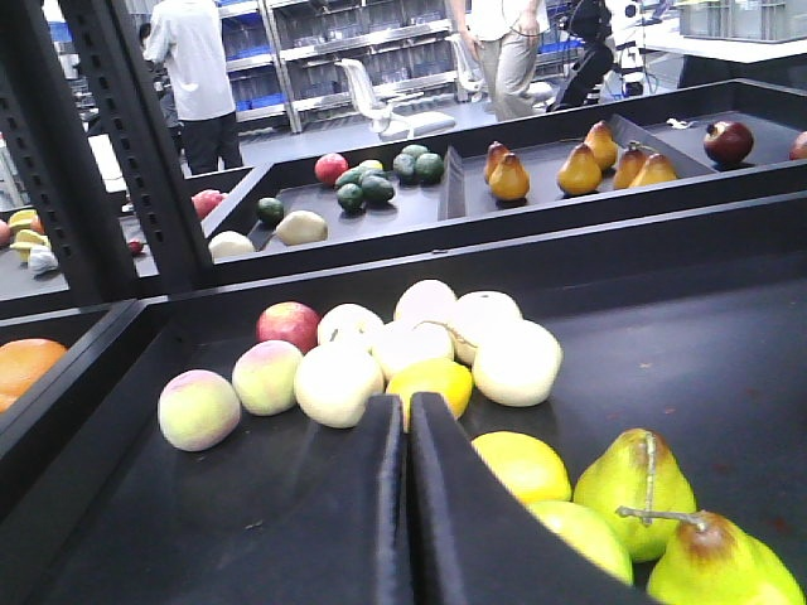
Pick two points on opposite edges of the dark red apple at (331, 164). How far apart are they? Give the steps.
Real size ≈ 8.0 cm
Endpoints: (319, 180), (340, 155)
Size in the image = √((340 - 319)² + (180 - 155)²) = 33 px
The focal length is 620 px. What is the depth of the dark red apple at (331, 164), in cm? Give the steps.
Distance = focal length · real size / size in the image = 620 · 8.0 / 33 = 150.3 cm
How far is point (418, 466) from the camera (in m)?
0.10
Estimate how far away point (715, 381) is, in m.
0.58
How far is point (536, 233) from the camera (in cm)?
90.1
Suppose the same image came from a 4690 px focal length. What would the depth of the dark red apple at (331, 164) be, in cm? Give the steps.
Distance = focal length · real size / size in the image = 4690 · 8.0 / 33 = 1137.0 cm
